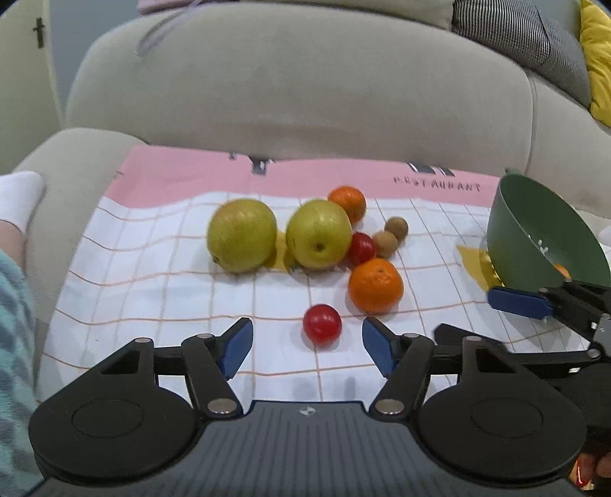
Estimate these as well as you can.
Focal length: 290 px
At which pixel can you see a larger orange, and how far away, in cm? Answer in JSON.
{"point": [375, 285], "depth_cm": 21.8}
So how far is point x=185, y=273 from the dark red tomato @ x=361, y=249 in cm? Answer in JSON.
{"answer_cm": 16.7}
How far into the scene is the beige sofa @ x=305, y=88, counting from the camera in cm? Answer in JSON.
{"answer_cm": 39.0}
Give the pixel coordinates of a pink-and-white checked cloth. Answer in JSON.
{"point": [160, 290]}
